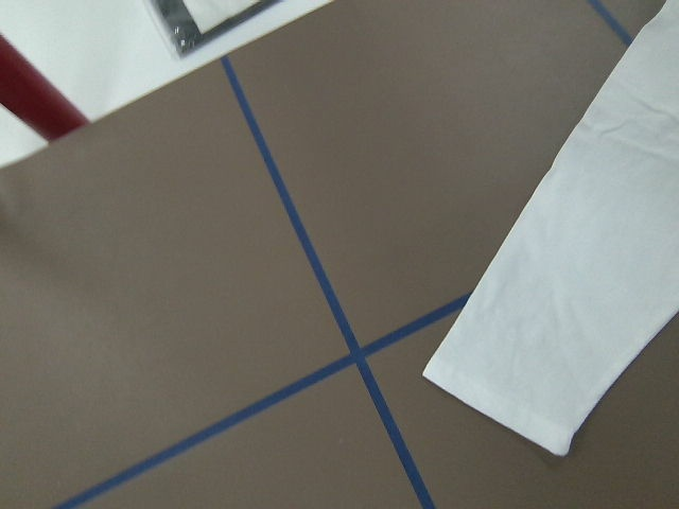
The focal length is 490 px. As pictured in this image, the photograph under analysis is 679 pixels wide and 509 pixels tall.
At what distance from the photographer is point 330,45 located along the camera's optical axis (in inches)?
23.20

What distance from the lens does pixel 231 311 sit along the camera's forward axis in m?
0.496

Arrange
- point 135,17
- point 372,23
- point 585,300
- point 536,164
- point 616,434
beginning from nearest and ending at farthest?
point 616,434 → point 585,300 → point 536,164 → point 372,23 → point 135,17

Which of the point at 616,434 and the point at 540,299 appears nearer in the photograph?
the point at 616,434

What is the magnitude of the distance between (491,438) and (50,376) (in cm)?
43.6

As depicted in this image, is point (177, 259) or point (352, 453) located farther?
point (177, 259)

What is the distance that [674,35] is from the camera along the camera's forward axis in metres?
0.519

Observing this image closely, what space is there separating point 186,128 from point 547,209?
1.348 feet

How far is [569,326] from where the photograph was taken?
0.439m

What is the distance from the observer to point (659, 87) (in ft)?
1.646

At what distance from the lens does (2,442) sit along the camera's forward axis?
48.9 centimetres

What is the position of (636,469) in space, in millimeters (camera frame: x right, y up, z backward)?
(238, -170, -394)

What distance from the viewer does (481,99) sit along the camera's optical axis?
20.96 inches

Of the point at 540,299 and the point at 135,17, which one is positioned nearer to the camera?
the point at 540,299

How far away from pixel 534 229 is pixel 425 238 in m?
0.103

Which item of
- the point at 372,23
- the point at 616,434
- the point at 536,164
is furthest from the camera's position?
the point at 372,23

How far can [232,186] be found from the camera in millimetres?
546

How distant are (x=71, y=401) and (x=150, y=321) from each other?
0.354ft

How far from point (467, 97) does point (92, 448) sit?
20.56 inches

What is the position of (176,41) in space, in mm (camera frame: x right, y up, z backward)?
(-250, 331, -755)

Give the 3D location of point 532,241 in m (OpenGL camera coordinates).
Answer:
(0.183, 0.015, -0.471)

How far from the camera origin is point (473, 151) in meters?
0.513

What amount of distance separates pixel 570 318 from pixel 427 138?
0.231 m
